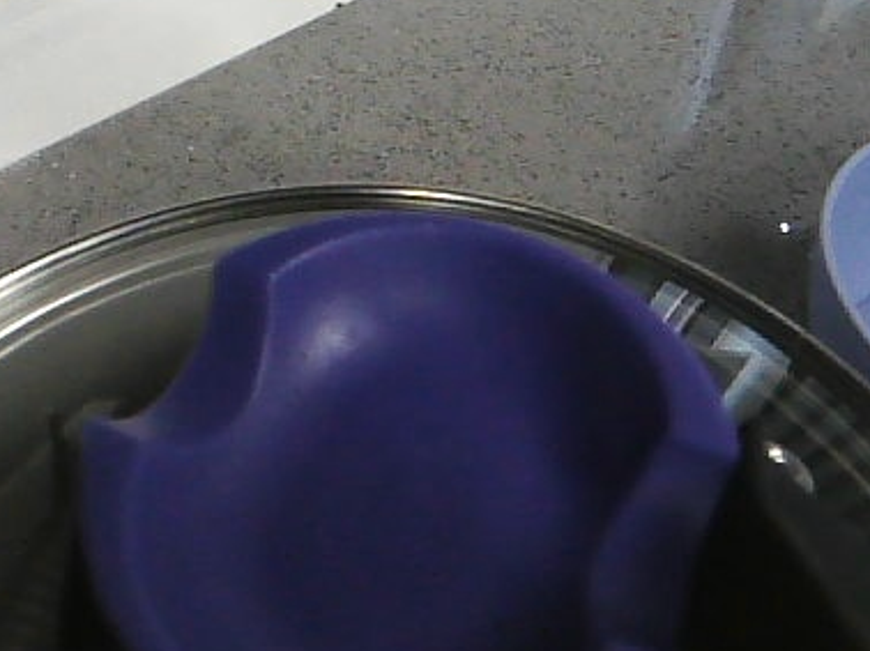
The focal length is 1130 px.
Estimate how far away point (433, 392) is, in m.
0.12
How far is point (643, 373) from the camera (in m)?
0.11
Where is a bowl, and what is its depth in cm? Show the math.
Pixel: (397, 532)
Edges: (81, 492), (721, 492)
Apparent size = 721 - 81 = 640 px
Actual size ≈ 5.8 cm
Distance = focal length · actual size / apparent size = 1130 · 5.8 / 640 = 10.2 cm
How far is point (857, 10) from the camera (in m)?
0.54
